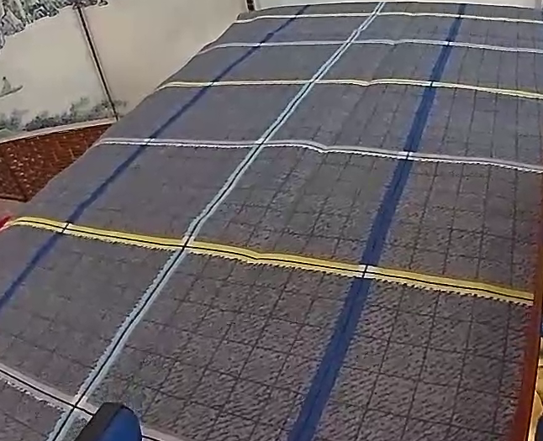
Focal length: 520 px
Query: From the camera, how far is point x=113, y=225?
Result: 32.1 centimeters
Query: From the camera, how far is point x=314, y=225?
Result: 27.7 centimeters
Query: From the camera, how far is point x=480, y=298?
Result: 21.4 centimeters
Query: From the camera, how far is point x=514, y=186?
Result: 27.1 centimeters
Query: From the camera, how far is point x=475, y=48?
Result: 44.9 centimeters
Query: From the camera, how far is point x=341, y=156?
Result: 32.8 centimeters
